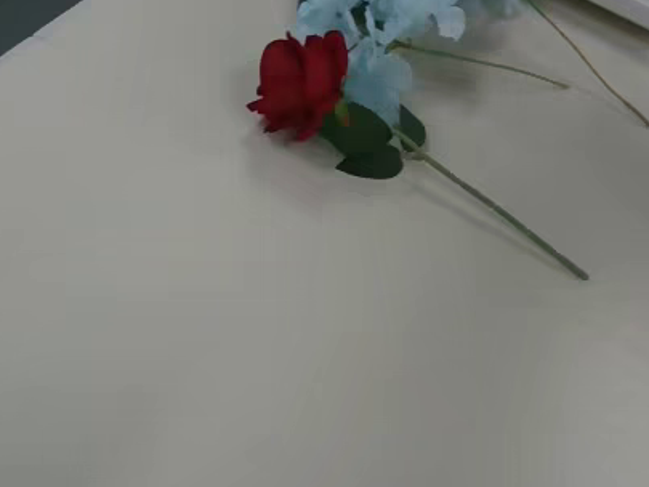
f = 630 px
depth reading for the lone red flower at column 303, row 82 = 46 cm.
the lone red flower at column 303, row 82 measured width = 6 cm.
